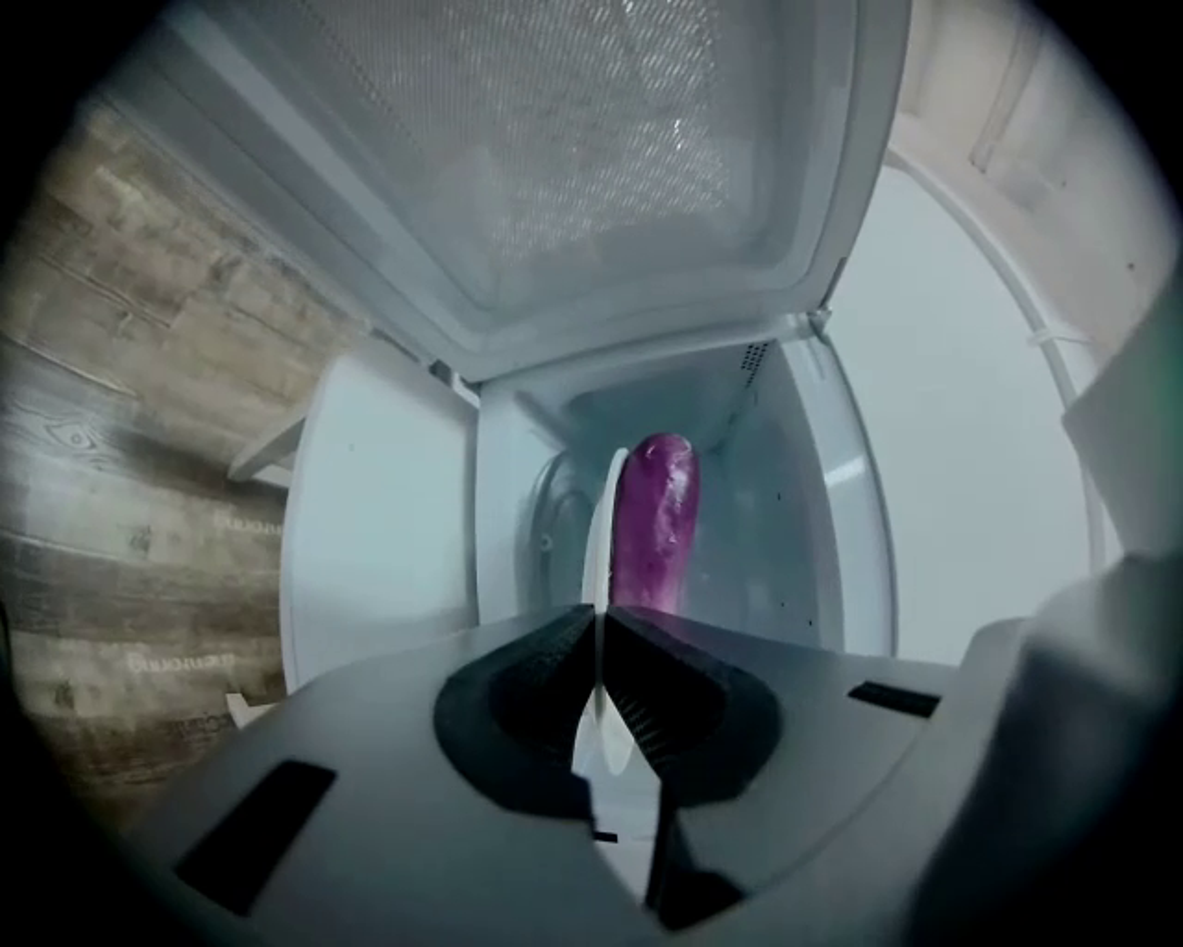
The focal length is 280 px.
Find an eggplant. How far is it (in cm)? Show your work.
Location: (655, 518)
Endpoints: (615, 516), (693, 526)
Size in pixels = sqrt((693 - 615)^2 + (526 - 516)^2) = 79 px
Real size: about 4.0 cm
Distance from the camera = focal length * real size / size in pixels = 280 * 4.0 / 79 = 14.2 cm
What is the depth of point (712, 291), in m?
0.117
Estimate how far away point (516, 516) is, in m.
0.174
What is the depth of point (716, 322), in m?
0.138
